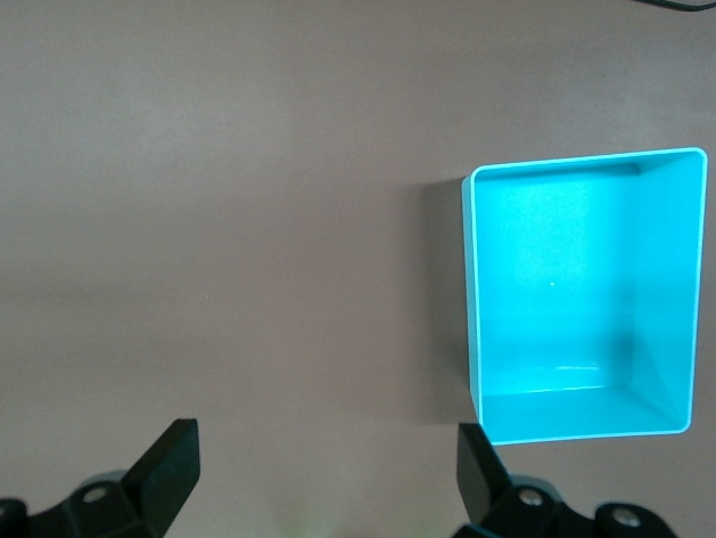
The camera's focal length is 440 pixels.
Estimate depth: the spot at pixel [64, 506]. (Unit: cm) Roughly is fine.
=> Somewhere near 10cm.
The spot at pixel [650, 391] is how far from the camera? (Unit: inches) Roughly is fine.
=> The depth is 20in.
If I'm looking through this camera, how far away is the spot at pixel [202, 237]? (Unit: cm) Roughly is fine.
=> It's 54cm away.
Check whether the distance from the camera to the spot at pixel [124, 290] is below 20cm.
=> No.
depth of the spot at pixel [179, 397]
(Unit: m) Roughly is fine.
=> I'd estimate 0.59m.
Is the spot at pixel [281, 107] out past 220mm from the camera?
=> Yes.
